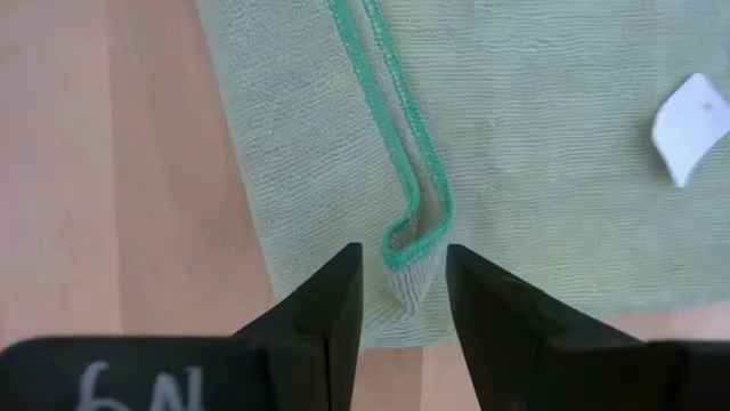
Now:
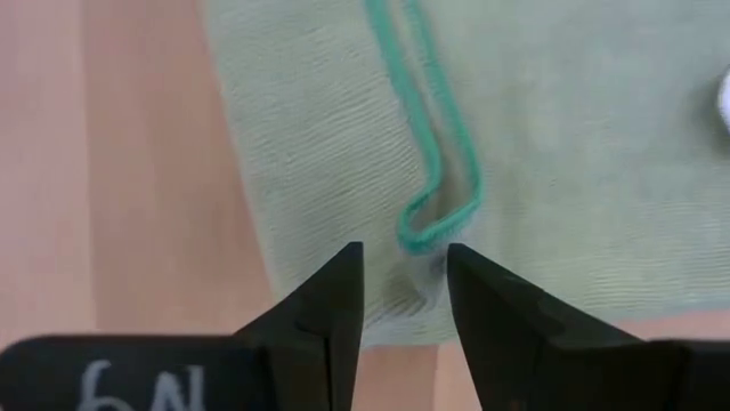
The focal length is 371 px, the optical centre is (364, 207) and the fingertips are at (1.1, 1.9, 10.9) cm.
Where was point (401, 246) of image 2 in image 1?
[385, 264]
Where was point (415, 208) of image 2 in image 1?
[397, 231]
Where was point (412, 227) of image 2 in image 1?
[393, 248]
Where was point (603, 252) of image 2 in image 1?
[561, 263]
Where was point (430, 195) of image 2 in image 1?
[410, 220]
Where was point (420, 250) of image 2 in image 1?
[399, 267]
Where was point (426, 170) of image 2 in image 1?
[406, 198]
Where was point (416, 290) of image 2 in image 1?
[398, 300]
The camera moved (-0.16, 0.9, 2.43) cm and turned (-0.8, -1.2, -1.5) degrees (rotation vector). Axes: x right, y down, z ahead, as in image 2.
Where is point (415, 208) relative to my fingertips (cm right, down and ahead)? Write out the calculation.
Match in image 1: (397, 231)
Lens distortion: small
With the camera's turn undone = (397, 231) rotated by (0.8, 1.2, 1.5) degrees = (404, 227)
Disparity in y = 227 - 208 = 19 px
Pixels from centre = 227 - 207 = 20 px
Depth = (focal length · move down - pixels from centre · move ahead) / disparity = (371 · 0.9 - 20 · 2.43) / 19 = (333.9 - 48.6) / 19 = 285.3 / 19 = 15.0 cm
Right of the camera = (x - centre x) · depth / focal length = (415 - 364) · 15.0 / 371 = 2.1 cm
Down from the camera = (y - centre y) · depth / focal length = (208 - 207) · 15.0 / 371 = 0.0 cm
Offset = (right, down, depth) - fingertips = (2.1, 0.0, 15.0) - (1.1, 1.9, 10.9) = (1.0, -1.9, 4.1) cm
Would closing now pinch that exact spot? no
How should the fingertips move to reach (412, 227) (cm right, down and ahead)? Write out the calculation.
Match in image 1: (393, 248)
Lens distortion: small
With the camera's turn undone = (393, 248) rotated by (0.8, 1.2, 1.5) degrees = (400, 244)
Disparity in y = 244 - 227 = 17 px
Pixels from centre = 244 - 207 = 37 px
Depth = (focal length · move down - pixels from centre · move ahead) / disparity = (371 · 0.9 - 37 · 2.43) / 17 = (333.9 - 89.91) / 17 = 243.99 / 17 = 14.4 cm
Right of the camera = (x - centre x) · depth / focal length = (412 - 364) · 14.4 / 371 = 1.9 cm
Down from the camera = (y - centre y) · depth / focal length = (227 - 207) · 14.4 / 371 = 0.8 cm
Offset = (right, down, depth) - fingertips = (1.9, 0.8, 14.4) - (1.1, 1.9, 10.9) = (0.8, -1.1, 3.5) cm
Would closing now pinch that exact spot? no
